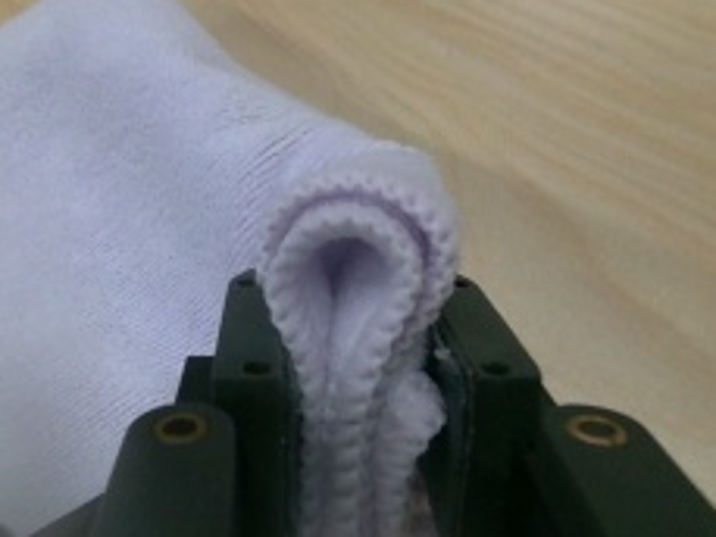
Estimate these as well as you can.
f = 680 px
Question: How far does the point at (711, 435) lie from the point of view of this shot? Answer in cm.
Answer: 12.0 centimeters

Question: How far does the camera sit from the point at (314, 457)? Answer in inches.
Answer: 3.3 inches

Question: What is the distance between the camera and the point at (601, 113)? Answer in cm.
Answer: 15.8 centimeters

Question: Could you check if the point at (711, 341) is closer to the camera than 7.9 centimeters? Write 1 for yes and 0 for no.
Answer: 0

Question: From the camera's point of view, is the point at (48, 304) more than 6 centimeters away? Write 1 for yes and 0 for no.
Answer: 1

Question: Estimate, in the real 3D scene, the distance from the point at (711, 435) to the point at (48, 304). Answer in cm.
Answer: 13.7 centimeters

